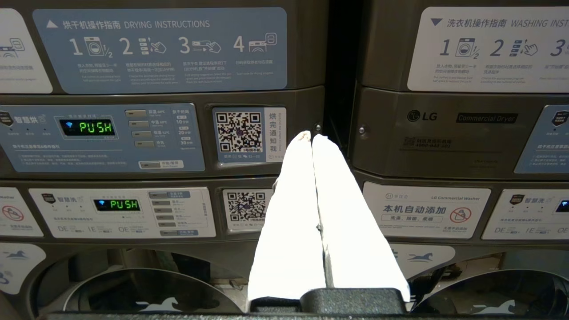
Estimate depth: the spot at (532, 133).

roughly 15.3 inches

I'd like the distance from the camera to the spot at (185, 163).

roughly 16.9 inches

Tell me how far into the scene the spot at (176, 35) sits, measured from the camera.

roughly 13.4 inches

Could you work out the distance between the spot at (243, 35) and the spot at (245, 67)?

roughly 1.4 inches

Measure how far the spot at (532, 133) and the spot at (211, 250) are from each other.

roughly 20.8 inches

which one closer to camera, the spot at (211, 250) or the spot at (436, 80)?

the spot at (436, 80)

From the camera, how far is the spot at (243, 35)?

roughly 13.6 inches

